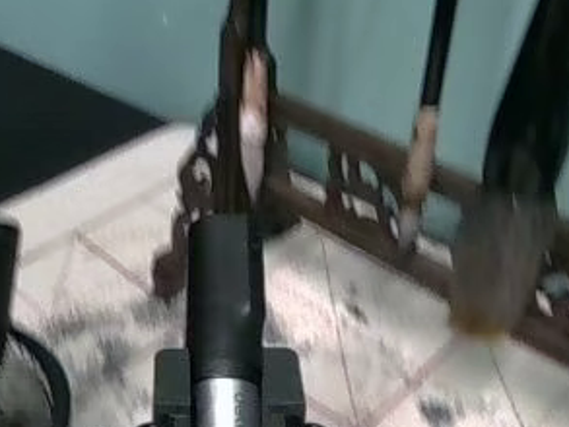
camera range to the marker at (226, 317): 166 mm
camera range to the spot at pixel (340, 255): 383 mm
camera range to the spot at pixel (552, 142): 255 mm
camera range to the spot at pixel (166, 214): 395 mm
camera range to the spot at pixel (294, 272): 371 mm
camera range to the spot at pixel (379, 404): 315 mm
